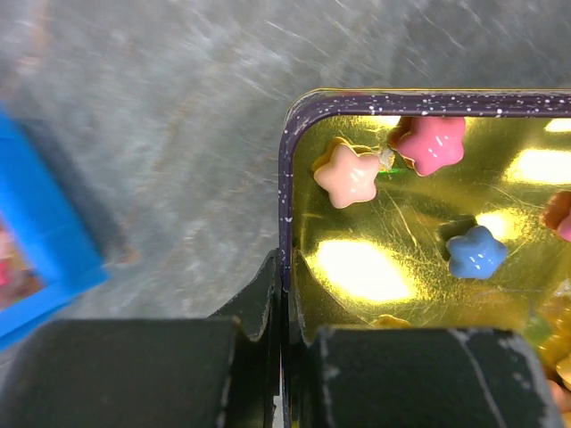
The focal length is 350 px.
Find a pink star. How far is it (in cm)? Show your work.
Location: (430, 144)
Edge pixels: (394, 146), (462, 146)
Size in the image = 462 − 394 = 68 px
Actual size ≈ 2.4 cm
Depth = focal length × actual size ÷ size in the image = 350 × 2.4 ÷ 68 = 12.4 cm
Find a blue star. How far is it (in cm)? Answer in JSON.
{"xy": [475, 252], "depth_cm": 14.2}
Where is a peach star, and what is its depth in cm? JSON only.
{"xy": [348, 175], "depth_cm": 13.2}
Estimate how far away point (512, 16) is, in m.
0.18
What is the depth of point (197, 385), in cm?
3.0
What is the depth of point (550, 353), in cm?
17.2
